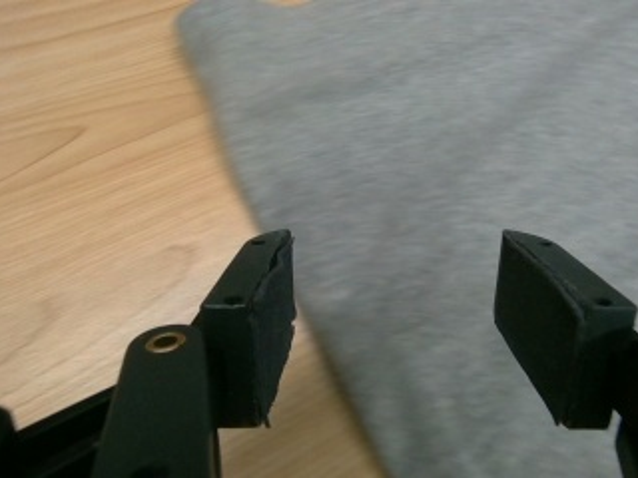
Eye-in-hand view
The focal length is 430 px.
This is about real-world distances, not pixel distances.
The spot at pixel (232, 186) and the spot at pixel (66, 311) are 6.4cm apart.
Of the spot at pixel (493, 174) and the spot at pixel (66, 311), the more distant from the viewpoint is the spot at pixel (493, 174).
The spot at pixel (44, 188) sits 15.4cm from the camera.
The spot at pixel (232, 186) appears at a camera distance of 15.5cm.
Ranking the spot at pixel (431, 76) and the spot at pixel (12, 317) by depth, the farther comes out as the spot at pixel (431, 76).
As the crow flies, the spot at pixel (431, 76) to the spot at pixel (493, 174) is 5.2cm.
